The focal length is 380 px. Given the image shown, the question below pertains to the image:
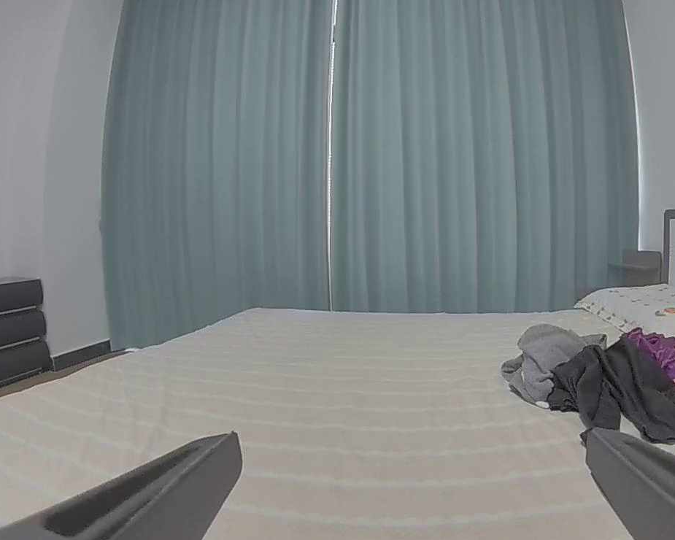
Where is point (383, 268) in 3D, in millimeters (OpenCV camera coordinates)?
(241, -9, 1996)

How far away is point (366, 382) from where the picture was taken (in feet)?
2.79

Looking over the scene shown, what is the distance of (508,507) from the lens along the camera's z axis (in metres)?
0.39

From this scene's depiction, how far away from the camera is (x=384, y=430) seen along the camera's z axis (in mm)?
624

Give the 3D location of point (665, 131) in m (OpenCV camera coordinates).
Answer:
(1.521, -0.661, 1.291)

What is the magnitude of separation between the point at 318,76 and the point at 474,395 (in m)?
1.88

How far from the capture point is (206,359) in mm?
1053

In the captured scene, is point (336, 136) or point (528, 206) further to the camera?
point (336, 136)

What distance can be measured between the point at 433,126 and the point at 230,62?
1292mm

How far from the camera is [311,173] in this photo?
6.690 ft

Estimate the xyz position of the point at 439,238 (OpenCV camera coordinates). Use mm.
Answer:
(526, -161, 1906)

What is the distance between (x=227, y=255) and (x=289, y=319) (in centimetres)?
82.2

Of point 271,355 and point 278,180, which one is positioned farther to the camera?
point 278,180

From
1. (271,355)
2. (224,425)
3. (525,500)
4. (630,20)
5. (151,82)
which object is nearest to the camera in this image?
(525,500)

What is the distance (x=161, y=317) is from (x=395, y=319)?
1612 mm

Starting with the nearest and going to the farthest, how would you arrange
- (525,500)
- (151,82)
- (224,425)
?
(525,500) → (224,425) → (151,82)

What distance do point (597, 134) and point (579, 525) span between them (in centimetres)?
200.2

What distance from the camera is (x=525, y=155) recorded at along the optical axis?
1.75m

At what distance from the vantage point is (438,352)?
41.34 inches

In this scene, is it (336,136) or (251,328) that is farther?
(336,136)

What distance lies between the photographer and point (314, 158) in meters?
2.03

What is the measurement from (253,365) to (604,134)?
2.01 metres

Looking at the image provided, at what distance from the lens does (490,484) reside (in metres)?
0.44
